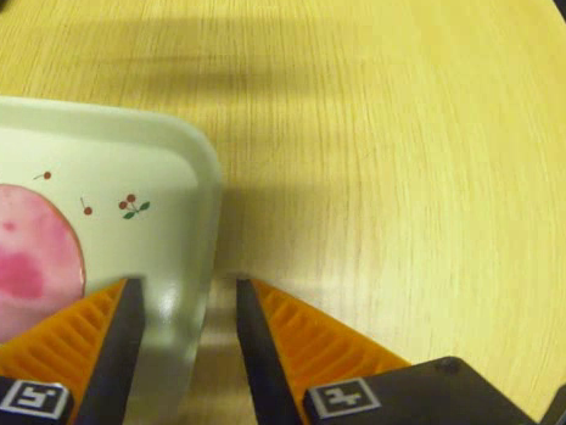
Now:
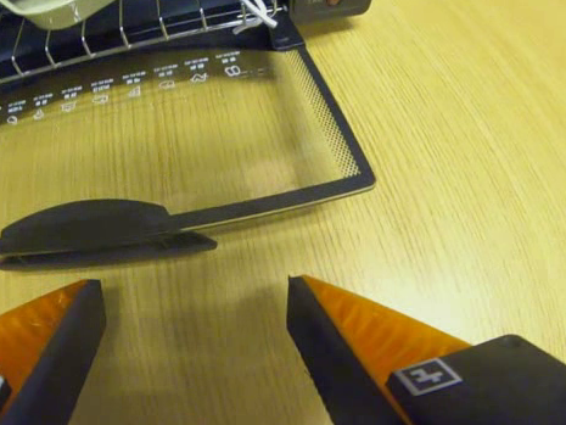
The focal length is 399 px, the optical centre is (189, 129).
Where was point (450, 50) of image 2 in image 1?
[64, 47]
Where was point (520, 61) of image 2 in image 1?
[158, 81]
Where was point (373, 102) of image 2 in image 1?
out of view
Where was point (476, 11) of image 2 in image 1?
out of view
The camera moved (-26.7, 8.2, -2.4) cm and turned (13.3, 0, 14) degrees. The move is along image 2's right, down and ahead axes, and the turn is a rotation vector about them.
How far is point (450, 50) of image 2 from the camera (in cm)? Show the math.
Same point in image 1: (64, 47)
Lens distortion: too large to triangulate
Estimated depth ~ 24.2 cm
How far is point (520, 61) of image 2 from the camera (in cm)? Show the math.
Same point in image 1: (158, 81)
Lens distortion: too large to triangulate
Estimated depth ~ 22.1 cm
